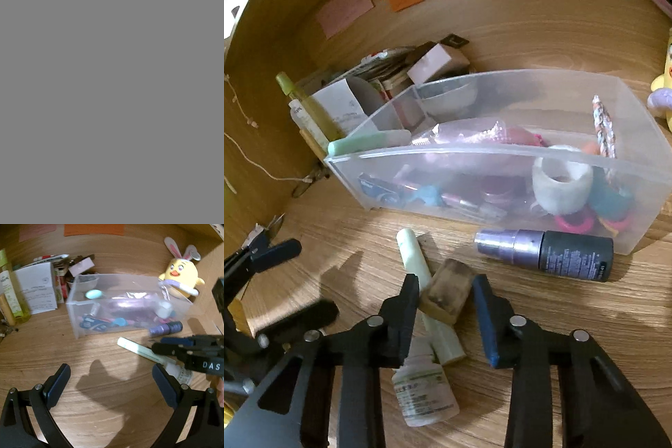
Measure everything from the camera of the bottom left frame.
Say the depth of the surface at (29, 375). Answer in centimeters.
Around 13.0 cm.
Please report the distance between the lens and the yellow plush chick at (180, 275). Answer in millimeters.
The yellow plush chick at (180, 275) sits about 282 mm away.
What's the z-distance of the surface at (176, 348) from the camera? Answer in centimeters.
Its depth is about 12.0 cm.
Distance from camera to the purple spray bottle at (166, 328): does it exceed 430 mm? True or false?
false
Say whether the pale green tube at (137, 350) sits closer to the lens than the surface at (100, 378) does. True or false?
false
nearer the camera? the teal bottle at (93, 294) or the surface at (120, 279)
That would be the teal bottle at (93, 294).
